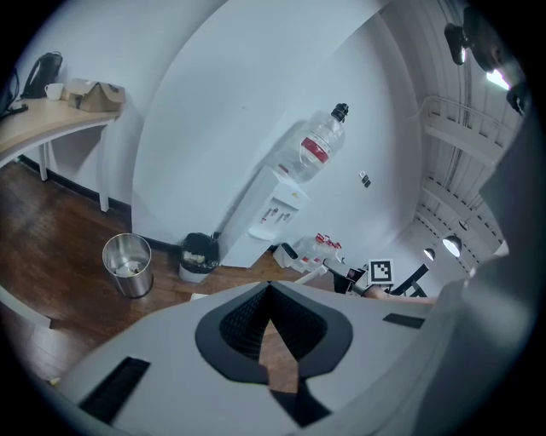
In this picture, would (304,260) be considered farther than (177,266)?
Yes

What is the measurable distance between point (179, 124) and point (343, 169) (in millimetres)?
1334

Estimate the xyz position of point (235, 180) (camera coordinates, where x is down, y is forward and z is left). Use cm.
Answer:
(-17.3, 66.0, 18.4)

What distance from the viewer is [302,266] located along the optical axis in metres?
1.520

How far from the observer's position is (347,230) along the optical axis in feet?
6.236

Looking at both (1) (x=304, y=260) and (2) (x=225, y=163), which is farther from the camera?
(1) (x=304, y=260)

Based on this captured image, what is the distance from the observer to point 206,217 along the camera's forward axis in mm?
740

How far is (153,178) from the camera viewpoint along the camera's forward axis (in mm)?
495

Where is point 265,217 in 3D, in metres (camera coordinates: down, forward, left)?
(0.029, 0.847, 0.026)

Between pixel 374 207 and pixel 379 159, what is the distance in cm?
90.7

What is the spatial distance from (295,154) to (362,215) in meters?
1.756

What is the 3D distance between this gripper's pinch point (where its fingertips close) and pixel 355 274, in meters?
0.309

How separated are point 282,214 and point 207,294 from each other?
2.542 ft

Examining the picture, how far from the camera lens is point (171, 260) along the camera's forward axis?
0.774 meters

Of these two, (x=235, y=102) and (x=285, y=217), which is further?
(x=285, y=217)

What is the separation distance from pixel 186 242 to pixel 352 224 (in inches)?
85.42

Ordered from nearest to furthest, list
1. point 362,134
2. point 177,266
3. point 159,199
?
point 159,199
point 177,266
point 362,134

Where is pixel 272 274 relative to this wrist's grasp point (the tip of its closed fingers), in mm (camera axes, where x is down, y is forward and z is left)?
(599, 1166, -24)

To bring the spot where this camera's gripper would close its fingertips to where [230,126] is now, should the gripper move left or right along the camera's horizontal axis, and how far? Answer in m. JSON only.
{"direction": "left", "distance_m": 0.179}

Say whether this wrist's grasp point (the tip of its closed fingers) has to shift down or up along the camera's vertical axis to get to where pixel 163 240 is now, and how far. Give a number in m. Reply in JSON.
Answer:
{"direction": "down", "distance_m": 0.137}

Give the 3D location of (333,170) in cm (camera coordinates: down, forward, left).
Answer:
(-40.7, 111.4, -61.5)

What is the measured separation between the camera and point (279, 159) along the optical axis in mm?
779

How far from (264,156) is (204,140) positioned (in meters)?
0.460

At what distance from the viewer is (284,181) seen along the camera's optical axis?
2.339 feet

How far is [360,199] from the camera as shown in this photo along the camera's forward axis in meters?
1.531

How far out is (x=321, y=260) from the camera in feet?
5.547

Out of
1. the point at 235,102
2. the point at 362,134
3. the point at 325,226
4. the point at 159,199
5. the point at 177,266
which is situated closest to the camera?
the point at 235,102
